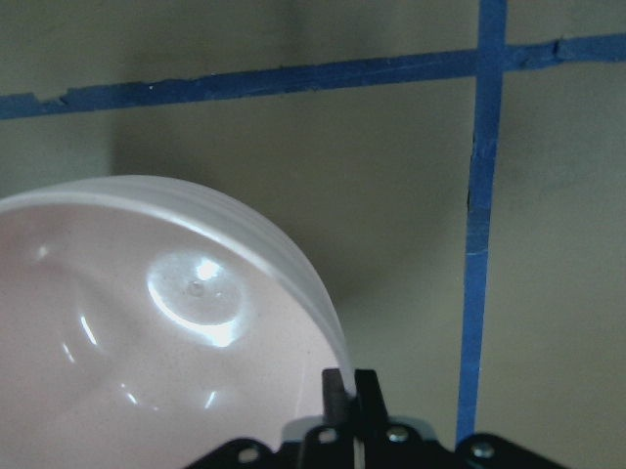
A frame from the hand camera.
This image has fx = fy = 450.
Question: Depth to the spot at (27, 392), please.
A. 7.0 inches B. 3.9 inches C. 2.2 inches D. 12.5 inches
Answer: A

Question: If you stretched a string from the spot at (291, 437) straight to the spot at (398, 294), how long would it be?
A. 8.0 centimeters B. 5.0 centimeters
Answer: A

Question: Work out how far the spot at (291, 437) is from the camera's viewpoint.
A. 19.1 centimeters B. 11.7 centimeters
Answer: A

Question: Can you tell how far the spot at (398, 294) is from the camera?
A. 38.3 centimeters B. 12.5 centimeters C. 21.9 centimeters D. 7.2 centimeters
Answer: C

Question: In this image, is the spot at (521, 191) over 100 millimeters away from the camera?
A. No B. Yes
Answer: B

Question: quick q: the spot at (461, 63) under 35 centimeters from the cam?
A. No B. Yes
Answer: B

